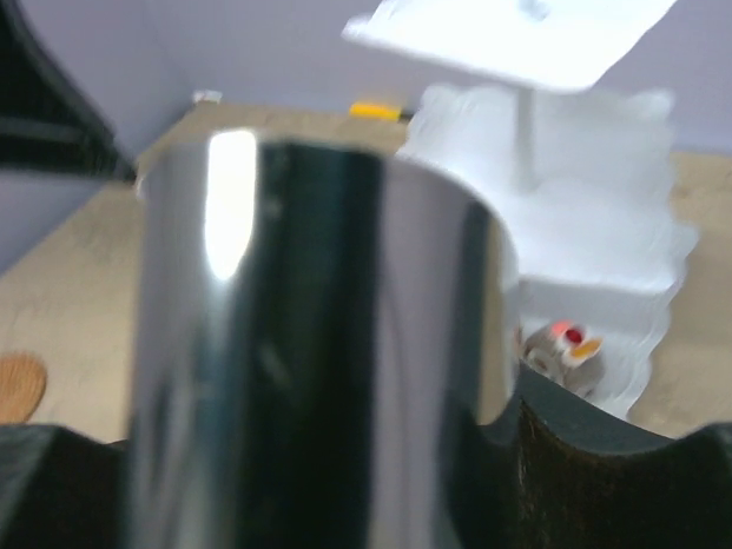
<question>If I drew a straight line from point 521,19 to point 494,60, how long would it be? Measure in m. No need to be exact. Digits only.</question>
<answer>0.05</answer>
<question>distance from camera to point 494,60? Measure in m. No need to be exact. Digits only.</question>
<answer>0.23</answer>
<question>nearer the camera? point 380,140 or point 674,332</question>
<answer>point 674,332</answer>
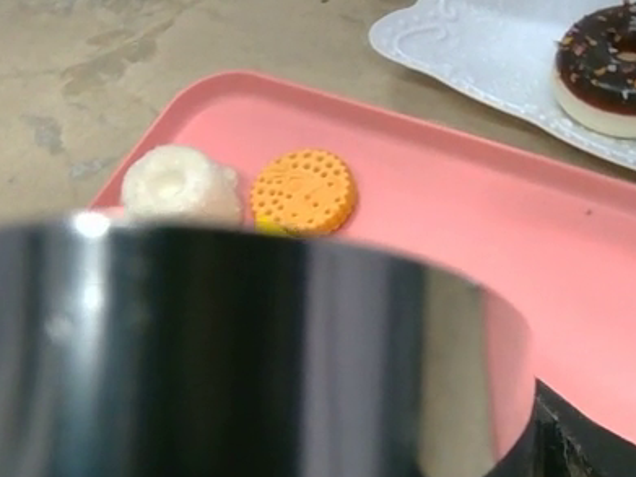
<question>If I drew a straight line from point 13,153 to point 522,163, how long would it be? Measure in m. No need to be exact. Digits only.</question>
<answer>0.27</answer>
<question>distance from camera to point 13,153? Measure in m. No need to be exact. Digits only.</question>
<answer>0.40</answer>
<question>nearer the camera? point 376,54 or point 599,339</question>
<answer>point 599,339</answer>
